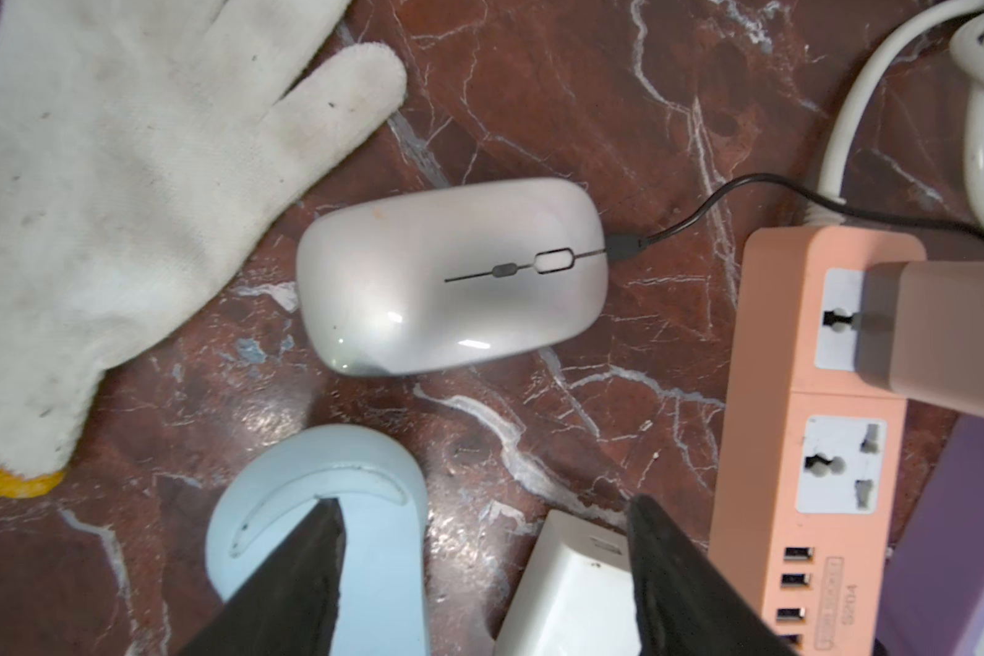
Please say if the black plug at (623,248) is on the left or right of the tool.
right
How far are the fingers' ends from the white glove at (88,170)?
16 centimeters
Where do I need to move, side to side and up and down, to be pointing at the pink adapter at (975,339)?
14 centimeters to the right, 2 centimeters up
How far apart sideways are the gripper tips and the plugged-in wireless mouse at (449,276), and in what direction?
1 centimeter to the left
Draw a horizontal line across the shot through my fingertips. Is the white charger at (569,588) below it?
yes
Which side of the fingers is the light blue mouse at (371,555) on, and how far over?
3 centimeters to the left
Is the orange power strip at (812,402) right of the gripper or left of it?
right
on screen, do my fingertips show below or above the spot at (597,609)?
above
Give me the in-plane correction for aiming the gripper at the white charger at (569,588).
3 centimeters to the right, 7 centimeters down
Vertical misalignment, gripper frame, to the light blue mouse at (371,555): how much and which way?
4 centimeters down
